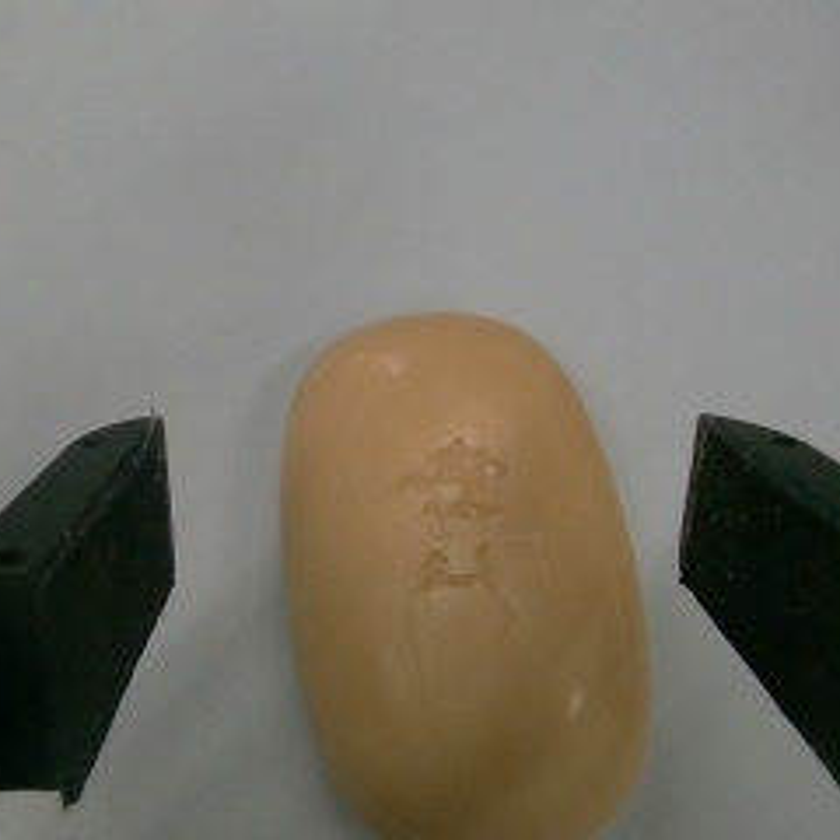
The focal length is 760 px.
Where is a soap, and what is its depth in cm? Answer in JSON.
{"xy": [470, 645], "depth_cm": 11.3}
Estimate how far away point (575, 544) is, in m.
0.119
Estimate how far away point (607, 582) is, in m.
0.118
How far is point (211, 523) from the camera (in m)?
0.145
